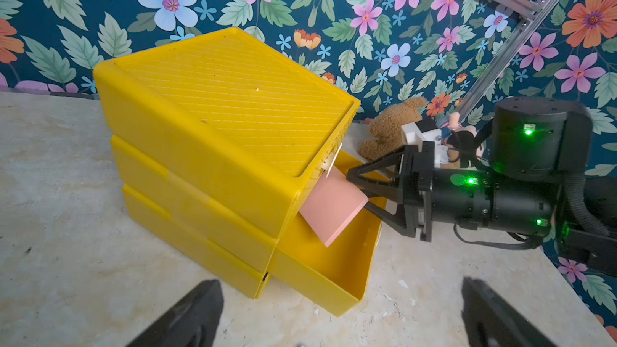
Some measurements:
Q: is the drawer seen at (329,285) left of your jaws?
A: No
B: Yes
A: B
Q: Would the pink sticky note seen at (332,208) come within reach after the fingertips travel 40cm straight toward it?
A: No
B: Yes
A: B
